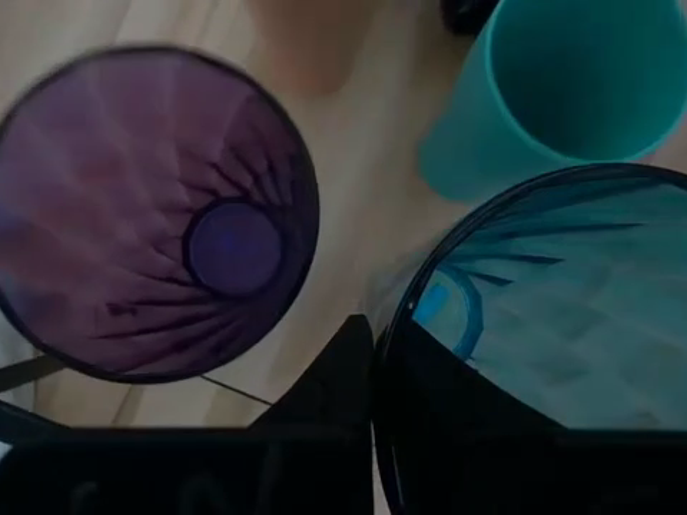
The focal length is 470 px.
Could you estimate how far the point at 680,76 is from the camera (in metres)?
0.165

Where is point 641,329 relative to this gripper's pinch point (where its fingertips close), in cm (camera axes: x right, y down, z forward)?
(7.2, 0.0, 1.6)

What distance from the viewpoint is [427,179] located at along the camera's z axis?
28.6 centimetres

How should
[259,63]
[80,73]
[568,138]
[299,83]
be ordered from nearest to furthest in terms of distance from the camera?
[80,73] < [568,138] < [299,83] < [259,63]

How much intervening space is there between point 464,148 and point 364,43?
0.129 metres

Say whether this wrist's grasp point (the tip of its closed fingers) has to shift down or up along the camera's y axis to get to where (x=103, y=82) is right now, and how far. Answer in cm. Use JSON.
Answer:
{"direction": "up", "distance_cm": 6.9}

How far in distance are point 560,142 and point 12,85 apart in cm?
35.0

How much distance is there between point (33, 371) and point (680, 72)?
25.0 centimetres

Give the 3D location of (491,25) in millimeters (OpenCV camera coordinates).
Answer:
(51, -80, 159)

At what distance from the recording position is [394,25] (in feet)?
0.963

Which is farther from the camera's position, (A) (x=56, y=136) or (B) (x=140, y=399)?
(B) (x=140, y=399)

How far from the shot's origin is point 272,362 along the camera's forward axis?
27.9 cm

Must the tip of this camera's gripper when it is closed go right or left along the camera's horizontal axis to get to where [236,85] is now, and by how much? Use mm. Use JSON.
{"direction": "left", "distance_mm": 39}

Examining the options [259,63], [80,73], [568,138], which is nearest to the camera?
[80,73]

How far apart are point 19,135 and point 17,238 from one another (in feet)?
0.091

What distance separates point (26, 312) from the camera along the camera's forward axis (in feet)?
0.391

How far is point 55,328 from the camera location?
0.123m

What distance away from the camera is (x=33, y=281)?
12.6 cm

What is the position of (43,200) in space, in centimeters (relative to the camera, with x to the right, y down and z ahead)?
(-8.7, -1.6, 13.3)

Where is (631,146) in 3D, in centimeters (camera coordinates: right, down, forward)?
(10.7, -4.1, 17.1)

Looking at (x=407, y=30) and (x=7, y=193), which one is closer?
(x=7, y=193)

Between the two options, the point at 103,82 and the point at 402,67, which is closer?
the point at 103,82

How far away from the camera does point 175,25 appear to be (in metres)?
0.323

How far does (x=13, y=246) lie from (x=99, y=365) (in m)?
0.040

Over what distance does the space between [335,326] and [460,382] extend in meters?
0.213

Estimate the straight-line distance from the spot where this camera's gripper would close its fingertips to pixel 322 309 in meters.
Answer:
0.174

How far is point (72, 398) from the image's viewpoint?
0.306m
